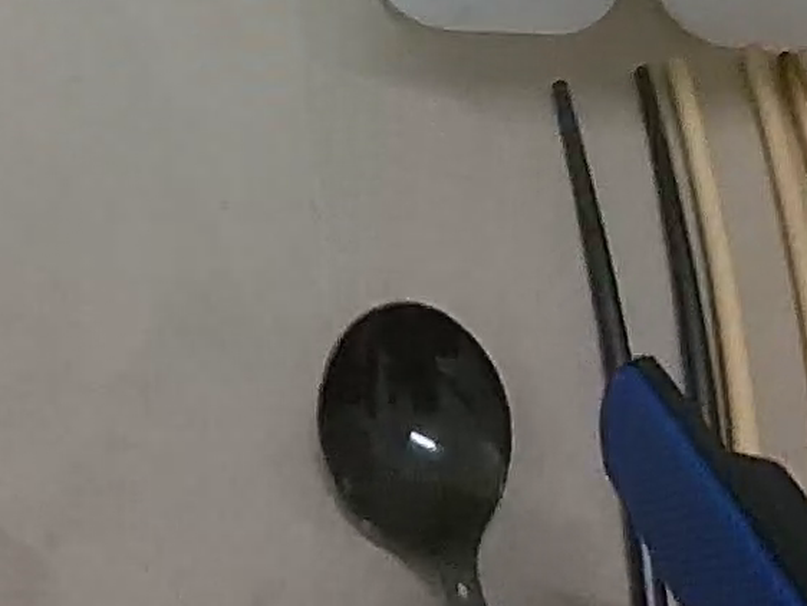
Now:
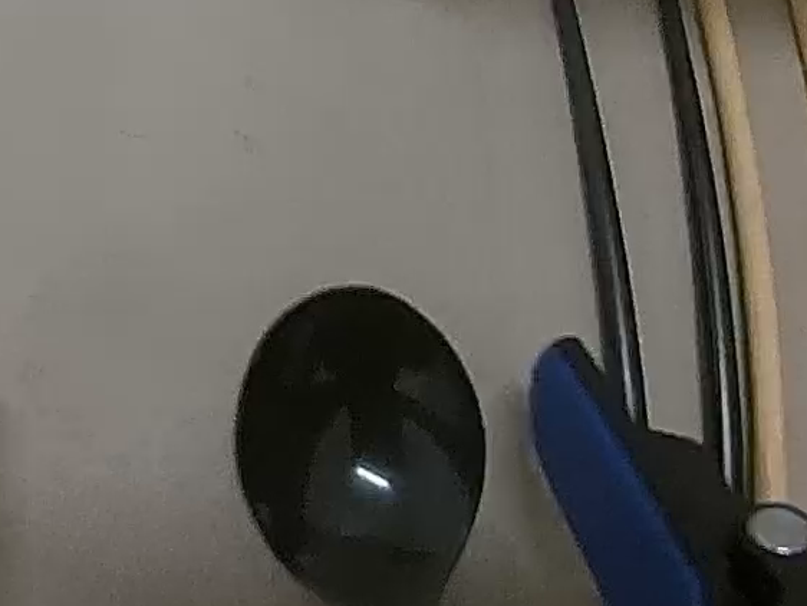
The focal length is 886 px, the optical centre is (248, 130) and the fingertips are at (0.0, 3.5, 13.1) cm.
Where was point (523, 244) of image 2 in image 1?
[533, 279]
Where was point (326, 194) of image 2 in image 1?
[376, 244]
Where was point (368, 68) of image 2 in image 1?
[406, 149]
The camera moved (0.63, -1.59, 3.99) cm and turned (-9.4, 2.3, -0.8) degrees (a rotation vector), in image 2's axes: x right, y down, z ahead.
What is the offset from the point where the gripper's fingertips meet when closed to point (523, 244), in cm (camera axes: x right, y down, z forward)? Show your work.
Same point in image 1: (533, 279)
Lens distortion: small
Without the rotation = (533, 279) rotated by (9.4, -2.3, 0.8) degrees = (489, 135)
Parallax in y = 135 - 244 = -109 px
Pixels from centre = 135 - 130 = 5 px
Depth = (focal length · move down - pixels from centre · move ahead) / parallax = (886 · (-1.59) - 5 · 3.99) / (-109) = (-1408.74 - 19.95) / (-109) = -1428.69 / (-109) = 13.1 cm
Right of the camera ≈ 4.2 cm
Down from the camera ≈ 1.8 cm
Offset = (right, down, depth) - fingertips = (4.2, 1.8, 13.1) - (0.0, 3.5, 13.1) = (4.2, -1.7, 0.0) cm
Between the fingers? maybe
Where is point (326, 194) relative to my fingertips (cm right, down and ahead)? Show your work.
Same point in image 1: (376, 244)
Lens distortion: small
Without the rotation = (376, 244) rotated by (9.4, -2.3, 0.8) degrees = (338, 99)
Parallax in y = 99 - 194 = -95 px
Pixels from centre = 99 - 130 = -31 px
Depth = (focal length · move down - pixels from centre · move ahead) / parallax = (886 · (-1.59) - (-31) · 3.99) / (-95) = (-1408.74 - (-123.69)) / (-95) = -1285.05 / (-95) = 13.5 cm
Right of the camera = (x - centre x) · depth / focal length = (326 - 248) · 13.5 / 886 = 1.2 cm
Down from the camera = (y - centre y) · depth / focal length = (194 - 130) · 13.5 / 886 = 1.0 cm
Offset = (right, down, depth) - fingertips = (1.2, 1.0, 13.5) - (0.0, 3.5, 13.1) = (1.2, -2.5, 0.4) cm
Between the fingers? no
